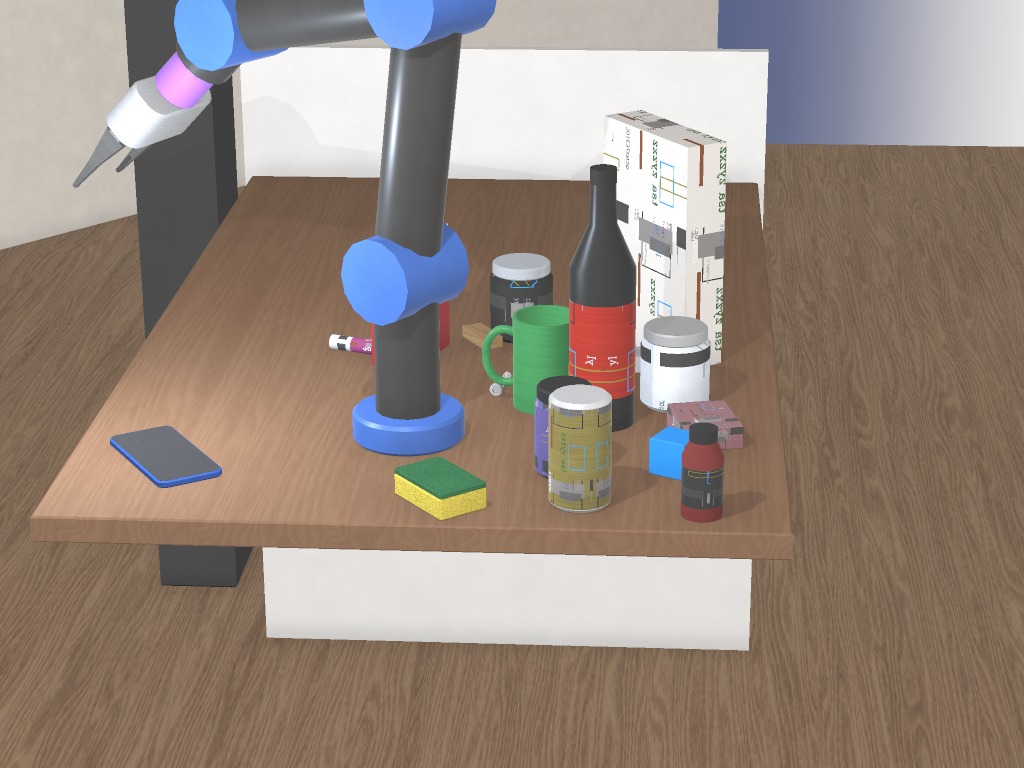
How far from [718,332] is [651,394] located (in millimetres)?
185

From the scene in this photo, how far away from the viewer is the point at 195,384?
2.832 meters

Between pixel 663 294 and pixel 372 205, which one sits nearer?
pixel 663 294

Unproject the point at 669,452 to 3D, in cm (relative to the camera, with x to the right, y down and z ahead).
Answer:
(17.0, 7.4, 254.1)

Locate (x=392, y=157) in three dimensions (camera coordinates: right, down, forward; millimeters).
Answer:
(-128, -242, 2515)

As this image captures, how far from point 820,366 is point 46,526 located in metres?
3.018

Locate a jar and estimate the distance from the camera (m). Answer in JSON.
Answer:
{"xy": [674, 362], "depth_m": 2.705}

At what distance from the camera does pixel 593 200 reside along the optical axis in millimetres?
2611

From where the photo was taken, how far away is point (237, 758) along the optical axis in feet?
11.853

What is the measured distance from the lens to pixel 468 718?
3.728 meters

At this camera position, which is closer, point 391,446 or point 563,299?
point 391,446

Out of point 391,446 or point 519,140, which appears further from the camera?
point 519,140

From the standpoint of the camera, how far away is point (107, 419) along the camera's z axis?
2.725 meters

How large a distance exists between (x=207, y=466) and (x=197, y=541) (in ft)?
0.430

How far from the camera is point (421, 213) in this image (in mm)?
2534

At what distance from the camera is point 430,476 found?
8.138 ft

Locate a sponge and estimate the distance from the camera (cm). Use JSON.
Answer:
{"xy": [440, 488], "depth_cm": 245.0}

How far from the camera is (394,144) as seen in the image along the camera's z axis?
8.228 ft

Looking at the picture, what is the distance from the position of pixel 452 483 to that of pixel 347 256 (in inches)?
11.57
